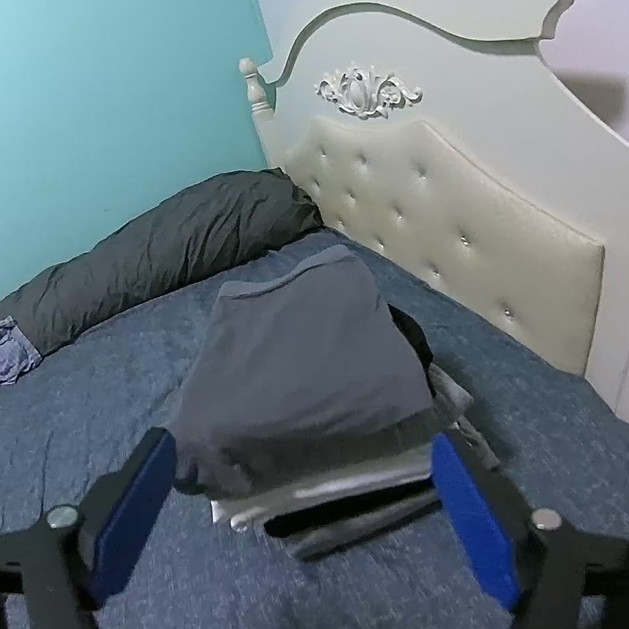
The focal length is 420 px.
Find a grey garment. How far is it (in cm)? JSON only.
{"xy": [303, 376], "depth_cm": 33.7}
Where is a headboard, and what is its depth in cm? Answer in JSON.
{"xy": [433, 136], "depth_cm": 56.5}
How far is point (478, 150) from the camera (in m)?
0.502
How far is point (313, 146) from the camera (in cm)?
95.5
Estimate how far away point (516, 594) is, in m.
0.062
